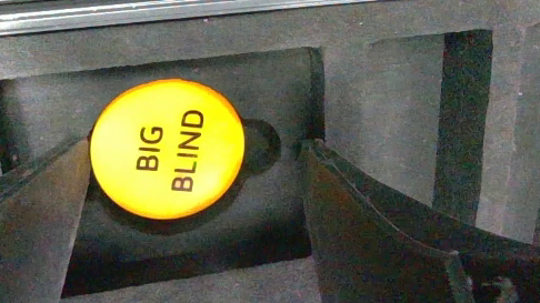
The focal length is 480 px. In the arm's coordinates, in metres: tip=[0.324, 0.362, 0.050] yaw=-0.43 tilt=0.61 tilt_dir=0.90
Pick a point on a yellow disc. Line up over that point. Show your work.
Yellow disc: at (167, 140)
Going straight down, the gripper lands at: (191, 149)
Gap right in the picture ≈ -0.008 m
Gap up in the picture ≈ 0.007 m
Picture right, in the arm's axes = (cos(yaw), sin(yaw)) = (cos(-0.43), sin(-0.43)) = (0.909, -0.417)
Picture up, in the arm's axes = (-sin(yaw), cos(yaw)) = (0.417, 0.909)
Move = gap right × picture right + gap up × picture up = -0.008 × (0.909, -0.417) + 0.007 × (0.417, 0.909) = (-0.004, 0.010) m
Target = tip + move = (0.324, 0.362) + (-0.004, 0.010) = (0.320, 0.372) m
Length of the move = √((-0.004)² + 0.010²) = 0.011 m
Lined up before moving (within 0.02 m)? 0.011 < 0.02, so yes
